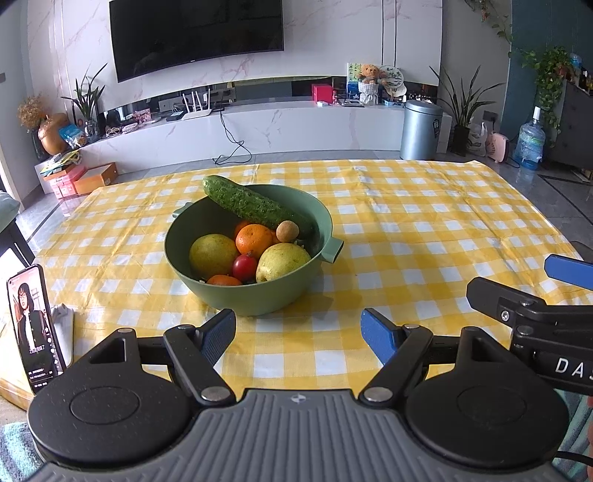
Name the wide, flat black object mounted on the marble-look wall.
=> It is a television with its screen dark.
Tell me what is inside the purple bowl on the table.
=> The bowl is green rather than purple, and it holds fruit and vegetables.
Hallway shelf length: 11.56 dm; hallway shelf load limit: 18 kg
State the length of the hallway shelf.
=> The hallway shelf is 11.56 dm long.
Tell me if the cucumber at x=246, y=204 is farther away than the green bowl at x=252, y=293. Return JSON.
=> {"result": true}
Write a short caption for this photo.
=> Bowl of produce on a living-room table
